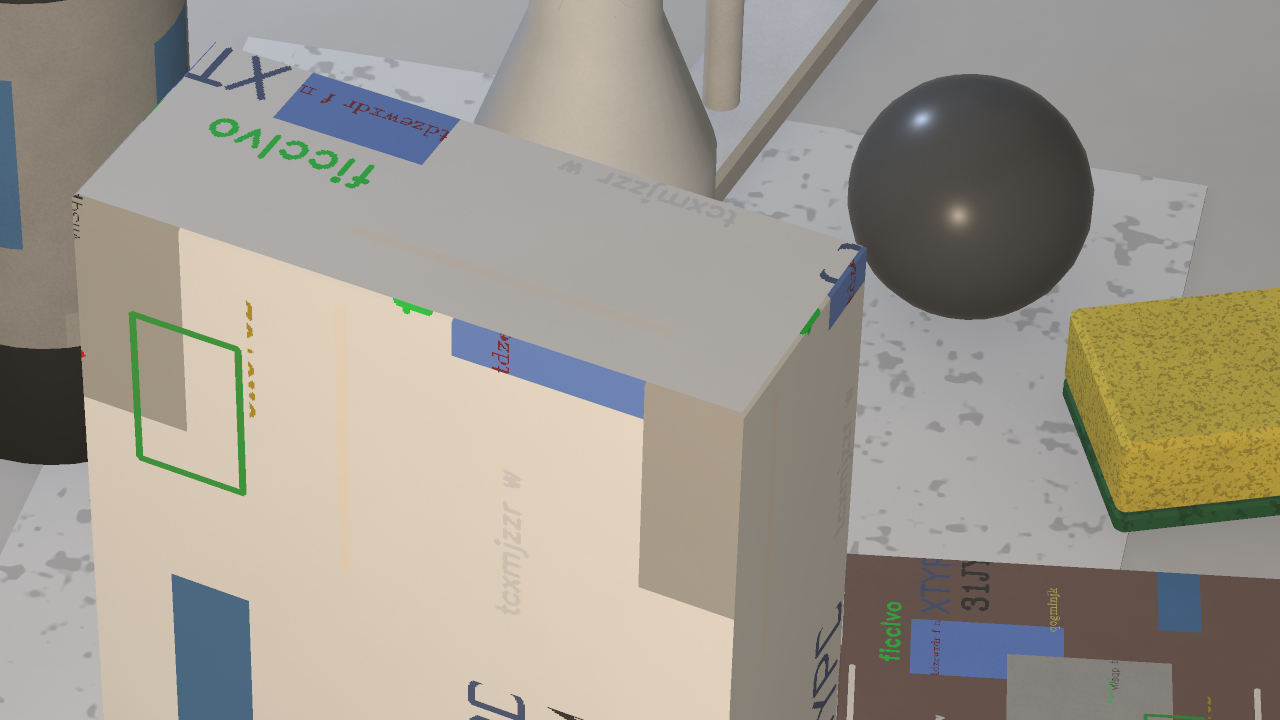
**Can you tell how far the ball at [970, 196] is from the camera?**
1.36m, roughly.

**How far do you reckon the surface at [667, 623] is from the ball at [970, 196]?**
That's roughly 0.30m.

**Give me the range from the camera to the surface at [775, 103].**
It's 1.46m away.

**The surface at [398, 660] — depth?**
It's 1.14m away.

